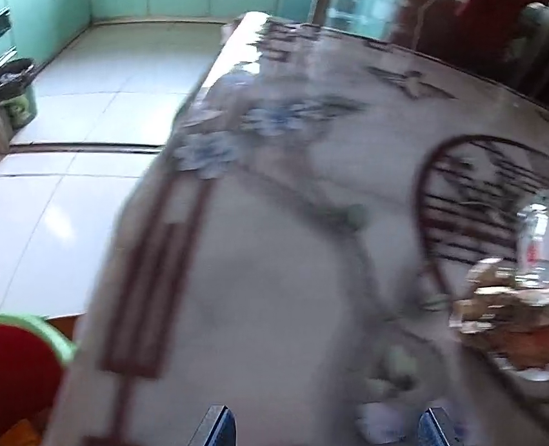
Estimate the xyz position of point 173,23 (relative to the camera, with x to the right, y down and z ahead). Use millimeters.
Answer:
(-697, -1367, 2387)

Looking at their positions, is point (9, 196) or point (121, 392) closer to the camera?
point (121, 392)

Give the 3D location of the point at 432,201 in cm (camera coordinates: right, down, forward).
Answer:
(15.0, -2.5, 36.4)

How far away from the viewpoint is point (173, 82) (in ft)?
6.06

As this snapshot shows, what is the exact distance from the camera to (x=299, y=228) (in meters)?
0.32

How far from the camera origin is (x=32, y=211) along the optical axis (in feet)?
4.13

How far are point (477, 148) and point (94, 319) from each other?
0.45 metres

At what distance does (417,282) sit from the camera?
0.975ft

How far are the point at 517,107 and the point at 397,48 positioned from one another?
0.748 ft

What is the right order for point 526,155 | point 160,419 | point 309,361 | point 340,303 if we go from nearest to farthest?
point 160,419, point 309,361, point 340,303, point 526,155

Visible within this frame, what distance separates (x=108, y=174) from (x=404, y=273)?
1.33 meters

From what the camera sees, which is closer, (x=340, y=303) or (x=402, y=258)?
(x=340, y=303)

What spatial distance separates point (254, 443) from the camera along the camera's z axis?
0.21m

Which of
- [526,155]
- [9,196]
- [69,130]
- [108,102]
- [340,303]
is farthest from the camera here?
[108,102]

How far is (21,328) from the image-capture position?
31.8 cm

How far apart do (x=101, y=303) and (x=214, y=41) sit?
2280 mm

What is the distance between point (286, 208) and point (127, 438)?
212 millimetres

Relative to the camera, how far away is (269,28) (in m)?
0.58

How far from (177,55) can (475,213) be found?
6.799ft

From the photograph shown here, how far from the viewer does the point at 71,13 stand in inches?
81.00

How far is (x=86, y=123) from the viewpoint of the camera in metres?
1.60

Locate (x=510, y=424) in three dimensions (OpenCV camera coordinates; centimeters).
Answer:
(17.2, 14.0, 22.4)

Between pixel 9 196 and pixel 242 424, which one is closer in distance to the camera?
pixel 242 424
